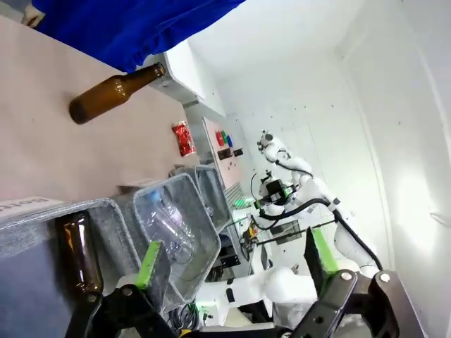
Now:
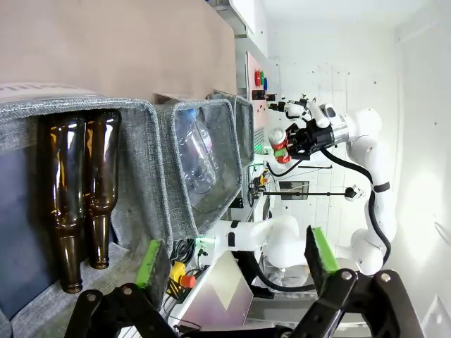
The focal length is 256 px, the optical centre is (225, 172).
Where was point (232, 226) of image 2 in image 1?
[228, 283]
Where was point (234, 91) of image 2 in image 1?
[195, 160]
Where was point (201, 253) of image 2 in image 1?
[206, 317]
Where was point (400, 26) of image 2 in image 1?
[340, 43]
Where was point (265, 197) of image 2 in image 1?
[260, 247]
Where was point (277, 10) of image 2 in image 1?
[223, 66]
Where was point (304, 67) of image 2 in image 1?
[262, 113]
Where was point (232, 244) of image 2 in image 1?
[232, 299]
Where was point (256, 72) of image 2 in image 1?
[217, 133]
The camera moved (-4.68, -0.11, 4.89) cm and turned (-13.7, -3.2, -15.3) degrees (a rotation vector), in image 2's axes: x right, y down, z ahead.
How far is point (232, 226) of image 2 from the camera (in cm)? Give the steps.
In image 1: (228, 283)
Lens distortion: too large to triangulate
Estimated depth ≈ 93.8 cm
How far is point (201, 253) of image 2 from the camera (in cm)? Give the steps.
In image 1: (206, 317)
Lens distortion: too large to triangulate
Estimated depth ≈ 93.2 cm
